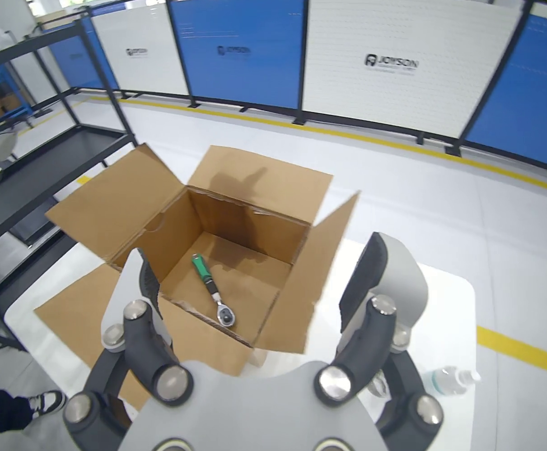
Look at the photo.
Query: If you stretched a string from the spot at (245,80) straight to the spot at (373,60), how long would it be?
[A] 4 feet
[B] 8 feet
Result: A
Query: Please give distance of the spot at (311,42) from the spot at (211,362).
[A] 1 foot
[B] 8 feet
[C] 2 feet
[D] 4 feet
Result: B
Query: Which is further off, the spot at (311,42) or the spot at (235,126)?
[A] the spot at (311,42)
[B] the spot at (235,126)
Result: B
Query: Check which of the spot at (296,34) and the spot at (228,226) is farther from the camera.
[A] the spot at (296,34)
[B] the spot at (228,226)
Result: A
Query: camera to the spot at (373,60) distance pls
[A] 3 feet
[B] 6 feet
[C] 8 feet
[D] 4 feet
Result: B
